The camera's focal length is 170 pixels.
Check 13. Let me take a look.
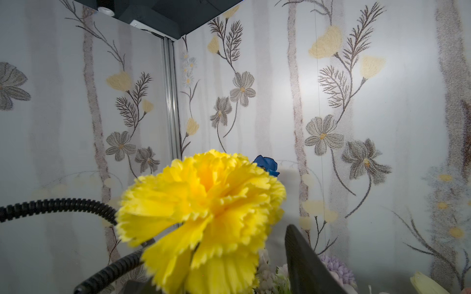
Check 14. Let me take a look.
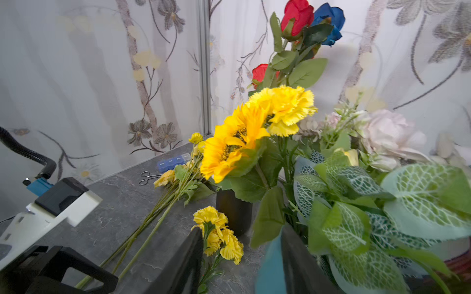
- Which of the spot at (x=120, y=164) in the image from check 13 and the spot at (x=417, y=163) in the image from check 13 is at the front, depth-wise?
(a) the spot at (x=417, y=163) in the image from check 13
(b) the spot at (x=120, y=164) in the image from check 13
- (a)
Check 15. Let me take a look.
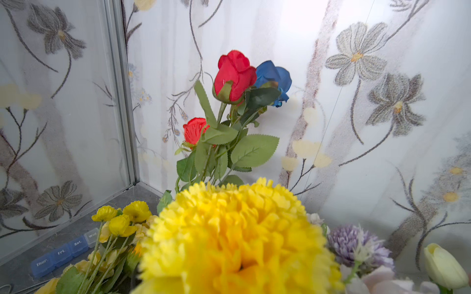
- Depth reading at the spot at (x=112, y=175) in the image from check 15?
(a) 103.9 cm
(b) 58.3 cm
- (b)
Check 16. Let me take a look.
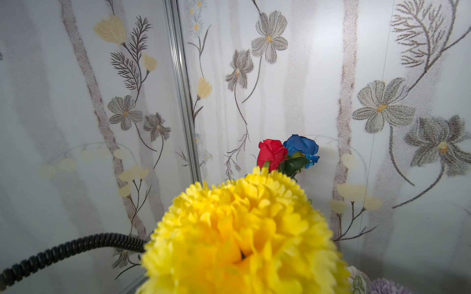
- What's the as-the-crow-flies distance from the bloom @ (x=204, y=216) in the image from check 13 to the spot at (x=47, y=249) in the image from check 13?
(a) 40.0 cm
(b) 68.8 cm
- (b)
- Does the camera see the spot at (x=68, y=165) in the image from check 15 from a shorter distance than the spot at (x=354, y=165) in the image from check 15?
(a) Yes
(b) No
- (b)
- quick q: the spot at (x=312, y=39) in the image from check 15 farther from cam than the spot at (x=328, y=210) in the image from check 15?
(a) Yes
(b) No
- (b)
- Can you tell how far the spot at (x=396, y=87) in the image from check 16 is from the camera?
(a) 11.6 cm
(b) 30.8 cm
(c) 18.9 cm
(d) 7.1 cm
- (b)
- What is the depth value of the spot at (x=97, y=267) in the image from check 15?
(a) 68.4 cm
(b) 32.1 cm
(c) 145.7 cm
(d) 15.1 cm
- (b)
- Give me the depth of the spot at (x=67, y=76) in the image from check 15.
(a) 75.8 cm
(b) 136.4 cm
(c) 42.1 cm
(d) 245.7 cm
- (c)
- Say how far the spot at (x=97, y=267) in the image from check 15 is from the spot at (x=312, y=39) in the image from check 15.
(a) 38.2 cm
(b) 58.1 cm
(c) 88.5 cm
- (b)
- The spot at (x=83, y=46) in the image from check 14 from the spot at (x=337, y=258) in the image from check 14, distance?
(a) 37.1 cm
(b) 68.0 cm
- (b)
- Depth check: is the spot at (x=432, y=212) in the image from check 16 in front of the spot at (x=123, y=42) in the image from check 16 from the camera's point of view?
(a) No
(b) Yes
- (b)
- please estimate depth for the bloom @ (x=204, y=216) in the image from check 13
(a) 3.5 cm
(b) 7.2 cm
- (b)
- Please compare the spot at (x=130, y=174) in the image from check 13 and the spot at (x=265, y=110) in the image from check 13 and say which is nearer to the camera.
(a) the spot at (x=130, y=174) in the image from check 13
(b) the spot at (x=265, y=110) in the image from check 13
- (b)
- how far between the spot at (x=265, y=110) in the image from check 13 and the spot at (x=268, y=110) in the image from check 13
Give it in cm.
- 1.0 cm
